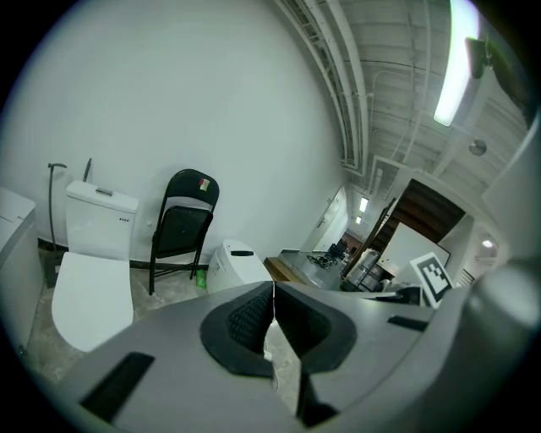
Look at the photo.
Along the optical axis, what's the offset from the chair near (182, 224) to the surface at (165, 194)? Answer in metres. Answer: About -0.20 meters
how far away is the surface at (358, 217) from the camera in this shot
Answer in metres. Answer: About 4.93 meters
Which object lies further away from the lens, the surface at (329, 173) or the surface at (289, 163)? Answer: The surface at (329, 173)
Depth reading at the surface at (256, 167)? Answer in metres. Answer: About 1.19 meters
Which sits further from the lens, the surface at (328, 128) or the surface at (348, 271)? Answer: The surface at (348, 271)
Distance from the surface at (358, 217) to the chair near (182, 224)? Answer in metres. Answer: About 6.01 meters
